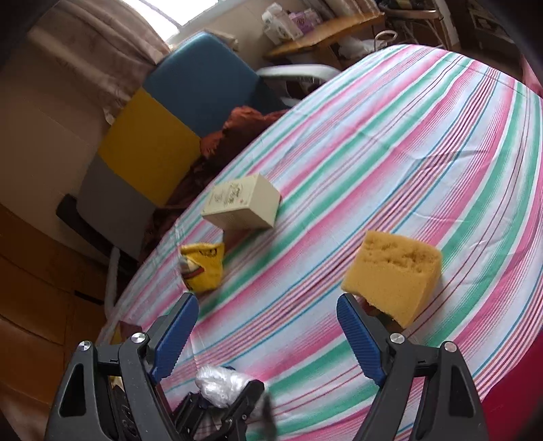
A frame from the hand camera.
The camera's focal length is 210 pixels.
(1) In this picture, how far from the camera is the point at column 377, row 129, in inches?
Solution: I'd estimate 8.9 in.
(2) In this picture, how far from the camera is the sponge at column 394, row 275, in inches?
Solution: I'd estimate 4.9 in.
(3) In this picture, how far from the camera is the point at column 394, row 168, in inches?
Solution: I'd estimate 7.5 in.
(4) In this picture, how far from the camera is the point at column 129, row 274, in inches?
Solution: I'd estimate 39.7 in.
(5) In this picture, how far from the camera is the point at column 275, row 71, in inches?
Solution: I'd estimate 24.0 in.
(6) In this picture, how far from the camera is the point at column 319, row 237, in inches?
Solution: I'd estimate 8.6 in.
